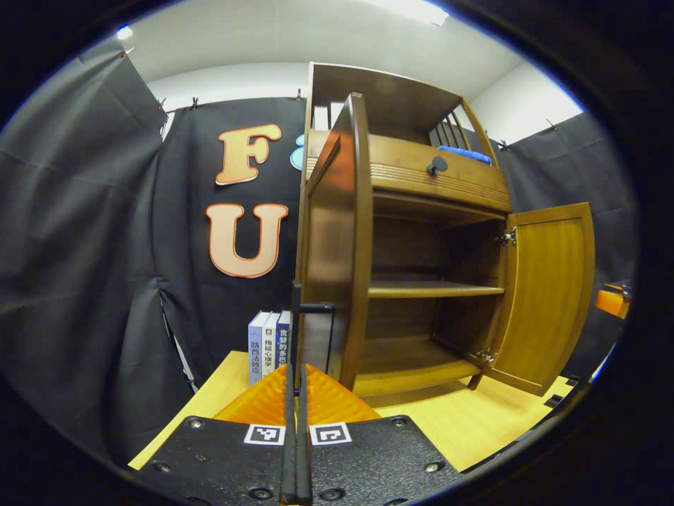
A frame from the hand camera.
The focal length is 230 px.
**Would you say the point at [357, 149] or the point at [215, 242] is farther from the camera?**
point at [215, 242]

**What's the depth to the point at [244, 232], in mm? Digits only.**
833

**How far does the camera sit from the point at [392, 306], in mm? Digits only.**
830

